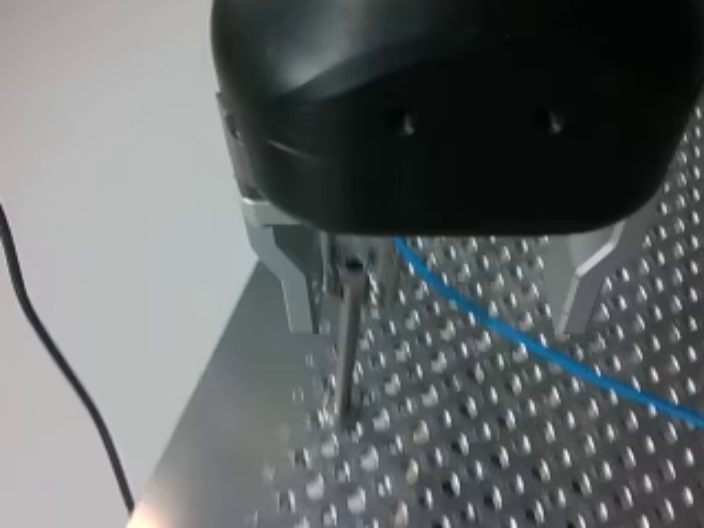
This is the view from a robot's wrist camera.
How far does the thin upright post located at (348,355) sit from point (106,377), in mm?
145 mm.
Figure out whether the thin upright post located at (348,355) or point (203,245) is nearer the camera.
The thin upright post located at (348,355).
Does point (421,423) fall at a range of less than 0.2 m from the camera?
No.
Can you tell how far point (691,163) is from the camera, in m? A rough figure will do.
0.44 m.
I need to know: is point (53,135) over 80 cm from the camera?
No.
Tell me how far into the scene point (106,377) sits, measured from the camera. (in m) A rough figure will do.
0.35 m.
